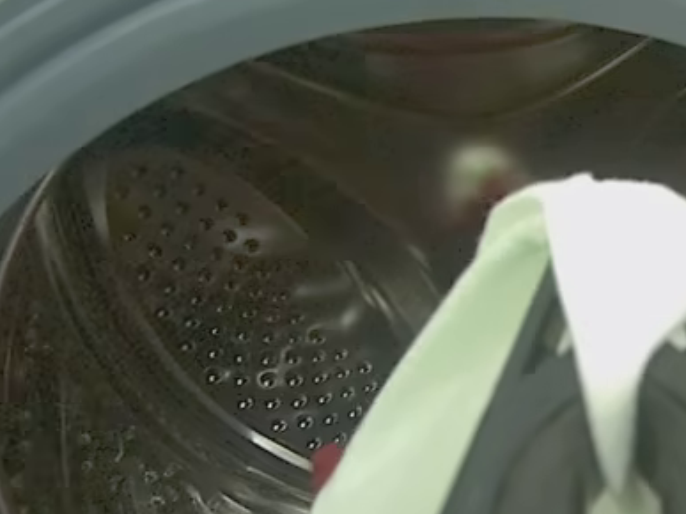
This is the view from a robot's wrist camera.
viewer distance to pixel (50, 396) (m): 0.375
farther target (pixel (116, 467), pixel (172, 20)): pixel (116, 467)
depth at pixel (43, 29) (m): 0.173
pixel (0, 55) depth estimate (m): 0.176
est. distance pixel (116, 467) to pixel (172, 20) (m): 0.272
